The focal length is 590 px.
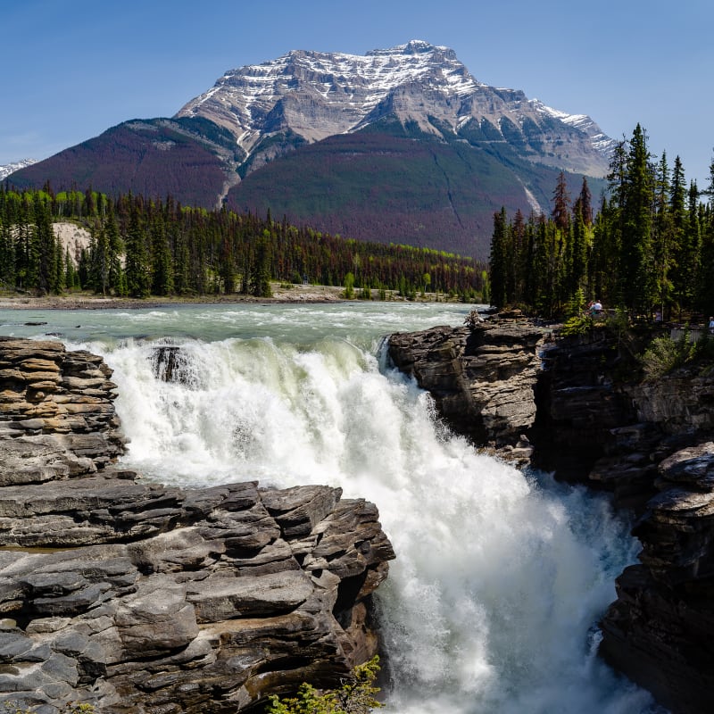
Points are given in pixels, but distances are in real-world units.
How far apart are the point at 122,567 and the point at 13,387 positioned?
13.1 meters

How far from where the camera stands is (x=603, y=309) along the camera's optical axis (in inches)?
1666

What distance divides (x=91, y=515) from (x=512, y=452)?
23.3 meters

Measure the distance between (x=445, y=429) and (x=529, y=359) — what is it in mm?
7005

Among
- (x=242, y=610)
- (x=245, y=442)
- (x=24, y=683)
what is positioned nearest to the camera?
(x=24, y=683)

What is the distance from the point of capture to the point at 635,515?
91.4 feet

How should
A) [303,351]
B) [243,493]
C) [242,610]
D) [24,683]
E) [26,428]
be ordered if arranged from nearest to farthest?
[24,683], [242,610], [243,493], [26,428], [303,351]

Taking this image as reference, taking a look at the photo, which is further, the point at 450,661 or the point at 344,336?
the point at 344,336

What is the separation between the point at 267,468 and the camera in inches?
1096

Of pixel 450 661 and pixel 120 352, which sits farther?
pixel 120 352

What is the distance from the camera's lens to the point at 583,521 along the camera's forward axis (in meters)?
29.3

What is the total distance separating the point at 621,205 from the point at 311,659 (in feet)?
135

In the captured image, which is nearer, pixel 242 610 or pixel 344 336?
pixel 242 610

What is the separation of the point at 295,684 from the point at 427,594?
27.9ft

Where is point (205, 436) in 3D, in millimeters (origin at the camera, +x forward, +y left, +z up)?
(28734, 7400, -3907)

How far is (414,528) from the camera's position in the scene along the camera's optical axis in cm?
2684

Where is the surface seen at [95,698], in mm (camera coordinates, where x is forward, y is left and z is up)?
(13812, 6159, -8027)

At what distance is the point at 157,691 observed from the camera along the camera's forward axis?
14.9 m

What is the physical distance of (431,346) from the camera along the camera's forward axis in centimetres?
3550

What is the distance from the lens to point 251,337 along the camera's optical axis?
37.7 metres

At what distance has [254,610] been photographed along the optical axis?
55.6ft

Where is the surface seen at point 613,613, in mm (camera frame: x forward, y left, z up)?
(22750, -9937, -9937)

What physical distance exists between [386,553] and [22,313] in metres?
53.9
